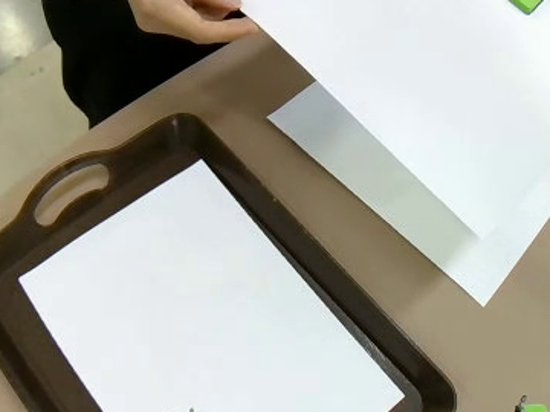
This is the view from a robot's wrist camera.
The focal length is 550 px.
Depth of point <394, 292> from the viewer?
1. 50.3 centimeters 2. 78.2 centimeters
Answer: 1
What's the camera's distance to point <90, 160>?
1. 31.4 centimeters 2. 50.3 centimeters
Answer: 2
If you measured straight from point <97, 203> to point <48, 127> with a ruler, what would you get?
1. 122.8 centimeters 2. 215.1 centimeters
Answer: 1
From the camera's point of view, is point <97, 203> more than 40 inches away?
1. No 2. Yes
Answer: 1
